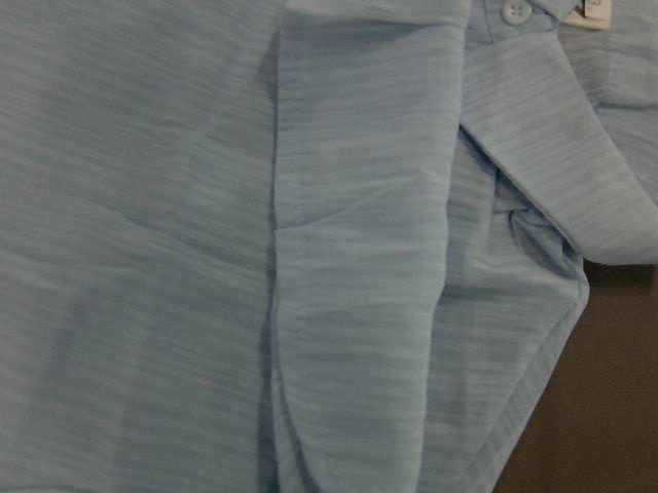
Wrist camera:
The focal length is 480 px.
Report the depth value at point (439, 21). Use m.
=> Roughly 0.184 metres.
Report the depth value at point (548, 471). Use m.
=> Roughly 0.164 metres.
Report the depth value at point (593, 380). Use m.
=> Roughly 0.173 metres.
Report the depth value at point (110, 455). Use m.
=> Roughly 0.145 metres.
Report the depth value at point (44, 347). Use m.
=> Roughly 0.148 metres.
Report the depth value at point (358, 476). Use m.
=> Roughly 0.149 metres.
